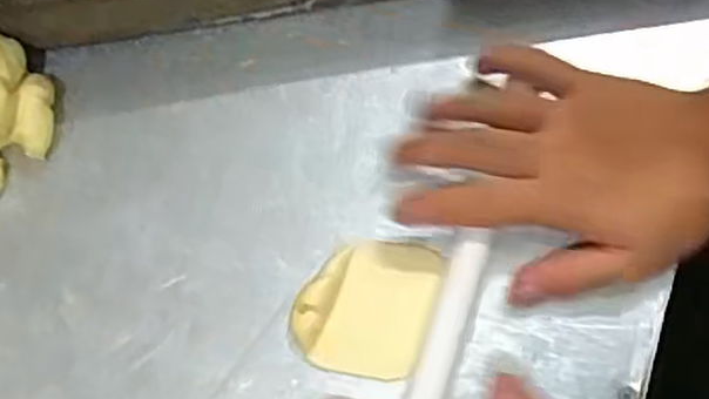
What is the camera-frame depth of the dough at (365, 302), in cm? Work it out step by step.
Edges: (290, 310), (431, 310)
Actual span across the view: about 6.7 cm
Span in pixels = 431 - 290 = 141 px
Focal length: about 860 px
Depth = focal length * actual span / span in pixels = 860 * 6.7 / 141 = 40.9 cm
